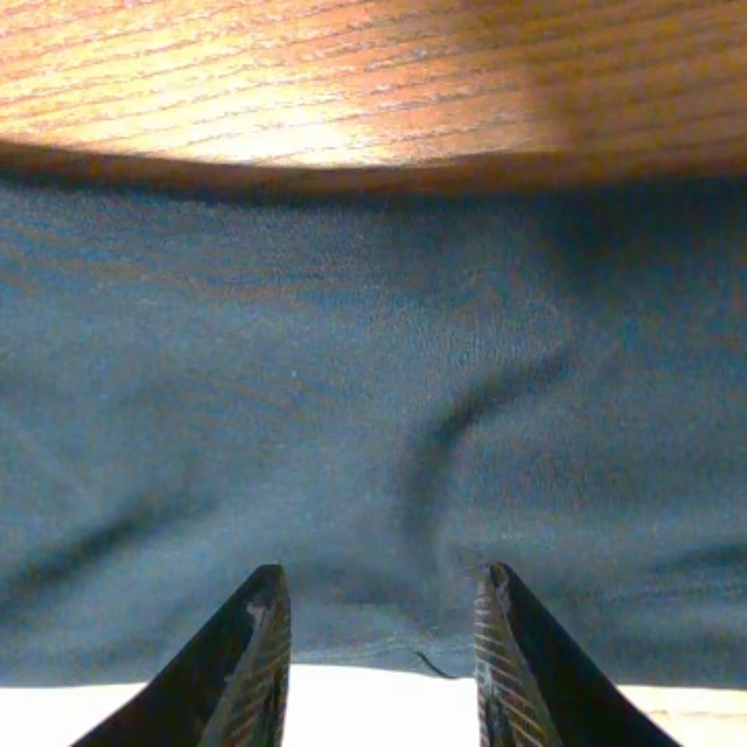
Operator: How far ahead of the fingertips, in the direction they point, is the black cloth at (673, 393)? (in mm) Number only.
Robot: 66
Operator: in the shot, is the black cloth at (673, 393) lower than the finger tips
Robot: no
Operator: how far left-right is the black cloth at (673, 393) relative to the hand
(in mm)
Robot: right by 65
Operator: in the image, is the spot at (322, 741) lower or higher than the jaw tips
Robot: lower
